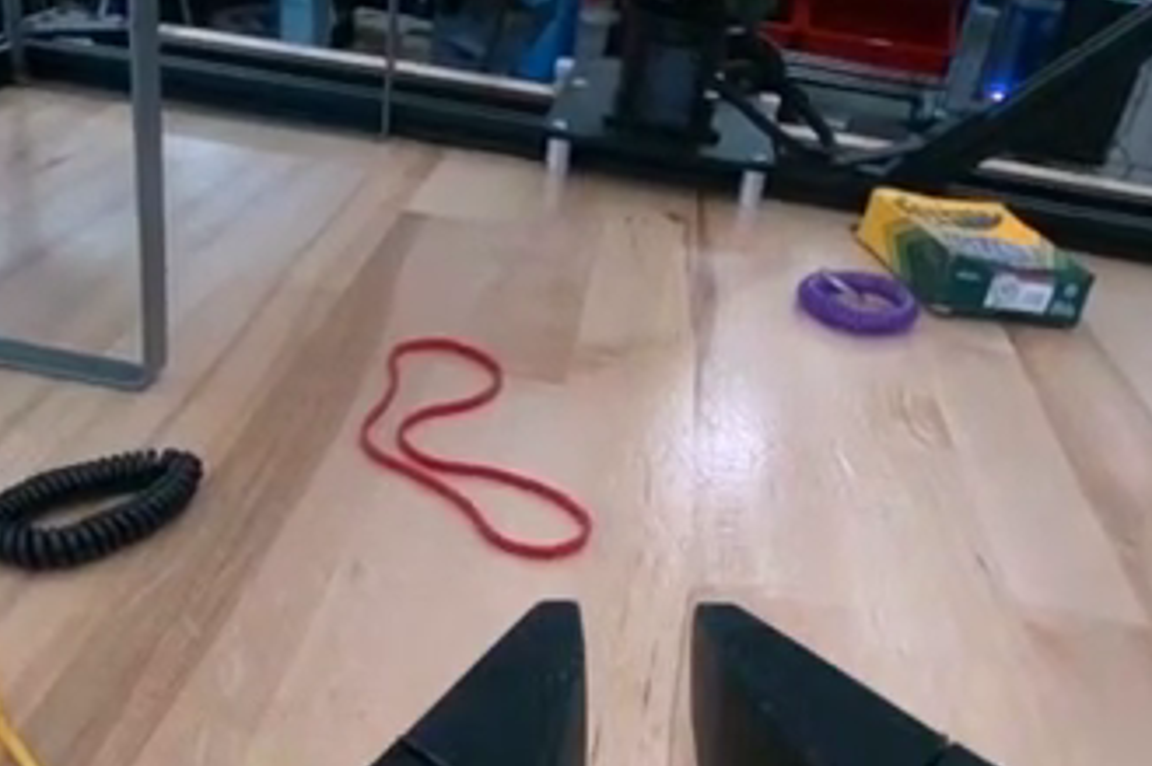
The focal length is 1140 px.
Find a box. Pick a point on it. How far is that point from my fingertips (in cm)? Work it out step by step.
Where the fingertips would meet: at (643, 663), depth ≈ 11.0 cm
Box: at (975, 264), depth ≈ 50.0 cm
Ahead = object depth − fingertip depth = 50.0 − 11.0 = 39.0 cm
Right of the fingertips ≈ 18.3 cm
Down from the fingertips ≈ -10.8 cm
Total distance = √(ahead² + right² + down²) = √(39.0² + 18.3² + (-10.8)²) = 44.4 cm
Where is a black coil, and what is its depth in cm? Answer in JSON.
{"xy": [152, 473], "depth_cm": 30.9}
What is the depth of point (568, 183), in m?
0.602
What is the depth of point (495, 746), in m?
0.075
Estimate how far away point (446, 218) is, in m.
0.530
